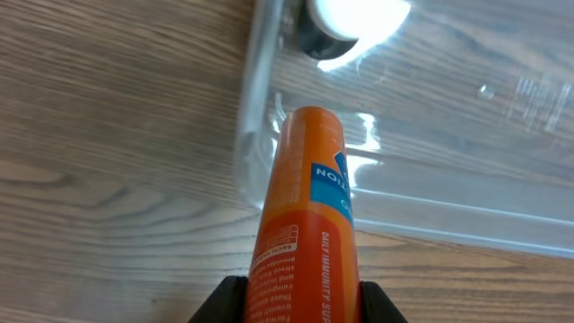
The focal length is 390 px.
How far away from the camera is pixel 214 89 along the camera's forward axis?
24.9cm

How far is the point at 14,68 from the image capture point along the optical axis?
0.238 meters

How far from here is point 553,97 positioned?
0.869ft

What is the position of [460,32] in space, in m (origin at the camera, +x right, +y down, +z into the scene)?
(0.114, -0.084, 0.247)

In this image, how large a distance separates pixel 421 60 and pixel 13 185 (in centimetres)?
28.6

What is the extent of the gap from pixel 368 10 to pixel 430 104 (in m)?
0.151

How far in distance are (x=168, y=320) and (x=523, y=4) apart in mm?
343

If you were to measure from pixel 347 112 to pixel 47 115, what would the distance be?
194mm

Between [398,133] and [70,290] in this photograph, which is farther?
[70,290]

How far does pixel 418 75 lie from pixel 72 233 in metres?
0.265

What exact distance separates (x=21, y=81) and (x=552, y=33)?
0.344 m

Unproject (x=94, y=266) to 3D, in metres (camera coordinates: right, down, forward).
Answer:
(-0.142, 0.078, 0.287)

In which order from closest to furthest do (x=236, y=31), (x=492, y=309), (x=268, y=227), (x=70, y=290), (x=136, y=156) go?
(x=268, y=227) → (x=236, y=31) → (x=136, y=156) → (x=70, y=290) → (x=492, y=309)

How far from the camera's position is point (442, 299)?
1.042 ft

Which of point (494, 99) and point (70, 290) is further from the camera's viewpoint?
point (70, 290)

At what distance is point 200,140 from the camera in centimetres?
26.0

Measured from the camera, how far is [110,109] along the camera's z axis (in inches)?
9.84

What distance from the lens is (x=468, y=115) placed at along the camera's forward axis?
0.871 ft

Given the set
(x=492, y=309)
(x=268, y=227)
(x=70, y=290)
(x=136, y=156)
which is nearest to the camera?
(x=268, y=227)

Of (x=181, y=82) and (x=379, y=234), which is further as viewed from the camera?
(x=379, y=234)

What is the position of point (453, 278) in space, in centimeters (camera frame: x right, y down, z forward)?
(13.8, 9.7, 31.2)

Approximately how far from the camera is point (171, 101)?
9.86 inches

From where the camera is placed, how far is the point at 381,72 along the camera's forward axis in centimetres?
25.2
